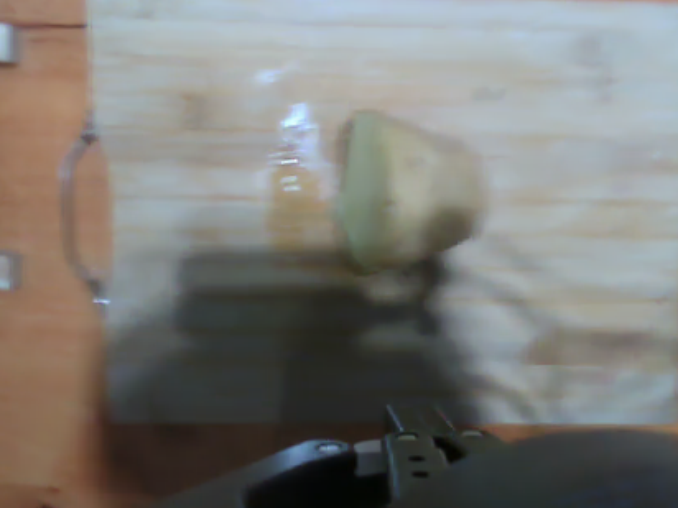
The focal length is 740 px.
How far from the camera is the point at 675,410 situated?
47.1 cm

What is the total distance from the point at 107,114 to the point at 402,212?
0.169m

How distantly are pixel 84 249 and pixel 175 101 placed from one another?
0.330ft

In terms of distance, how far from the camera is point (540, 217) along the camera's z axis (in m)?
0.431

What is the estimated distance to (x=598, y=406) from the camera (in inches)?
17.77

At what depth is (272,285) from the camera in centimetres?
41.9

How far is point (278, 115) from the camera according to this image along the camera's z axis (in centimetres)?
40.7

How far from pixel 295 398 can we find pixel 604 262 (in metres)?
0.194

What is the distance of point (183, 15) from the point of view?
0.393 m

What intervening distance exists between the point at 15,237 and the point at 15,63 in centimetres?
9.7

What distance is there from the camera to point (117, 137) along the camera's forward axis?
39.8cm

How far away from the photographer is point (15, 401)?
427mm

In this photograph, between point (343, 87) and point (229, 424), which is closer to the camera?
point (343, 87)

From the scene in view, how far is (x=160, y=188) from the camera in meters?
0.404

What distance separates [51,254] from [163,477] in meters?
0.149

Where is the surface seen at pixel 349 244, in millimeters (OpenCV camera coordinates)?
(6, -5, 403)

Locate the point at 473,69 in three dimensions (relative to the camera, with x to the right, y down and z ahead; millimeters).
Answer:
(73, -101, 415)

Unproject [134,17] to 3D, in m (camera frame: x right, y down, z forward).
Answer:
(-0.109, -0.126, 0.390)

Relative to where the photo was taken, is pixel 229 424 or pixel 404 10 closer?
pixel 404 10

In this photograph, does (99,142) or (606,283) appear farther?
(606,283)

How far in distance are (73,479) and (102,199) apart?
16.9 cm
